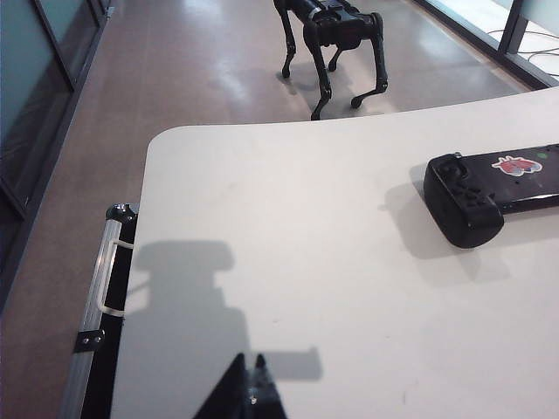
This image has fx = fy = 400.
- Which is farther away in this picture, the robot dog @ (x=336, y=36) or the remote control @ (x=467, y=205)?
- the robot dog
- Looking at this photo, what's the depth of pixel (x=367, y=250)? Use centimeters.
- about 38.8 cm
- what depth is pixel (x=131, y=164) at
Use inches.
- about 65.5 in
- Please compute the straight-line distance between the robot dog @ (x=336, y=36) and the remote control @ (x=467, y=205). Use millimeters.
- about 1321 mm
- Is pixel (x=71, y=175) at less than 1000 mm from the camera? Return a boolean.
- false
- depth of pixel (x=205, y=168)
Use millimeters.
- about 492 mm
